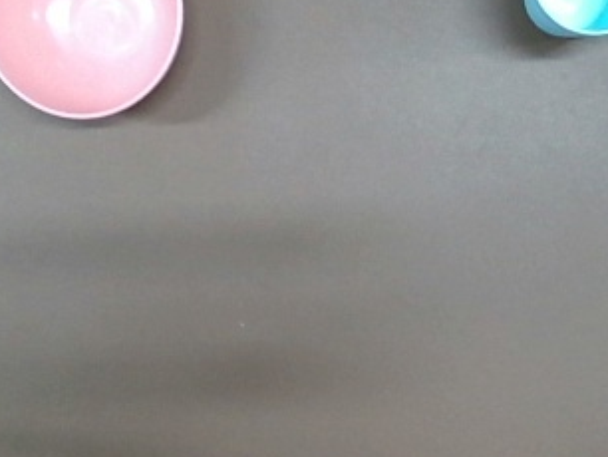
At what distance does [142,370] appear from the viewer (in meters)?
0.57

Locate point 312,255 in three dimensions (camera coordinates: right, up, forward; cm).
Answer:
(0.6, -2.0, 54.8)

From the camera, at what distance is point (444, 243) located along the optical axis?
0.54 m

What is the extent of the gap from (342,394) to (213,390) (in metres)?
0.10

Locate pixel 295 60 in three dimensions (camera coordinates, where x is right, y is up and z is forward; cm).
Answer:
(-0.6, 11.3, 53.5)

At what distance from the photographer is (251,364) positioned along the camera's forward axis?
1.843ft

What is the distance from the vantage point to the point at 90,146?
0.56 m

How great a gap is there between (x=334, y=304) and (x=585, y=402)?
0.635 feet

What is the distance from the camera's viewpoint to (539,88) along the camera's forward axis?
20.45 inches

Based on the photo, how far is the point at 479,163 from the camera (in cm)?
52.9

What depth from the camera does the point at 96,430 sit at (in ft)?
1.91

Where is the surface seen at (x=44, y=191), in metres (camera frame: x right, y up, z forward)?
(-0.187, 0.026, 0.565)

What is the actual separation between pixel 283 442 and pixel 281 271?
12.9 centimetres

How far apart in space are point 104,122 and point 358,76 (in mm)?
181

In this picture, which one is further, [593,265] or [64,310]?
[64,310]

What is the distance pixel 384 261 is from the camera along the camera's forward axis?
1.781 feet

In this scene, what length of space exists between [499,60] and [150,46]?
233 millimetres

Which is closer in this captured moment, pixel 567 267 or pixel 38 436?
pixel 567 267

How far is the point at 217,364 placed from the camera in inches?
22.22

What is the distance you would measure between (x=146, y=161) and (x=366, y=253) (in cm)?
16.9
